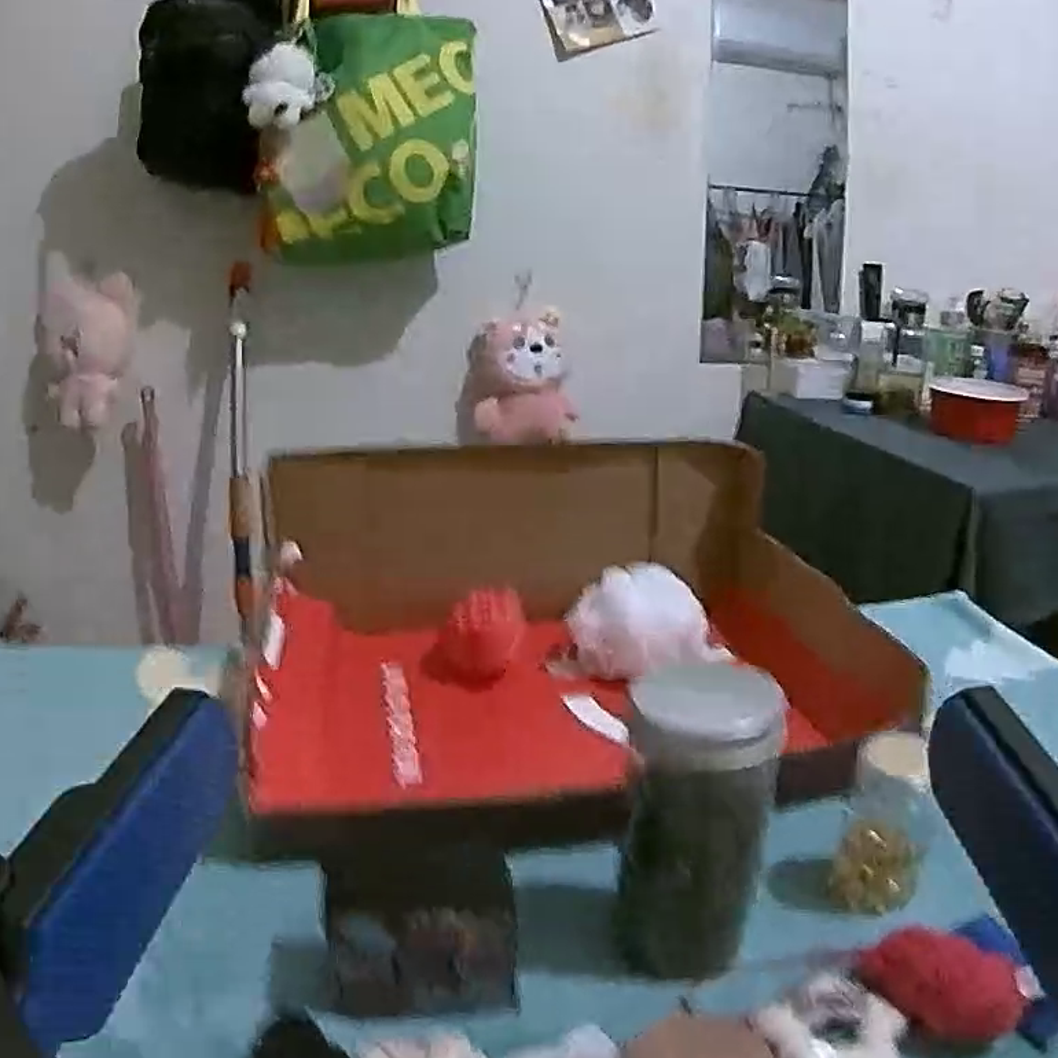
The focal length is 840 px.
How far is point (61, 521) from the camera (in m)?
1.319
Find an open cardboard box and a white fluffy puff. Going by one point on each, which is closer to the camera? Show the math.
Open cardboard box: pixel (580, 546), depth ≈ 62.4 cm
White fluffy puff: pixel (642, 621), depth ≈ 52.7 cm
Comparison: 52.7 < 62.4
Answer: white fluffy puff
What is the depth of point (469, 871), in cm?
27.2
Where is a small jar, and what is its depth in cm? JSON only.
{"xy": [882, 827], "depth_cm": 31.7}
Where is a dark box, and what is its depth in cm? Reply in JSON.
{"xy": [422, 937], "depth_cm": 25.2}
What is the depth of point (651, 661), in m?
0.525
